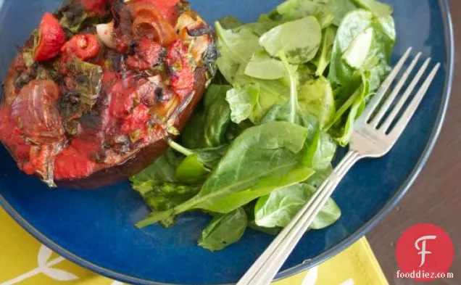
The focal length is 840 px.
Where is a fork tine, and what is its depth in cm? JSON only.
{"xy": [413, 105], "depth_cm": 49.1}
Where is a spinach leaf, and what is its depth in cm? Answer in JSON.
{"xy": [248, 165], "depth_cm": 46.4}
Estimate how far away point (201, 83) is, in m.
0.461
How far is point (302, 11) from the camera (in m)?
0.504
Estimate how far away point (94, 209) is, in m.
0.488
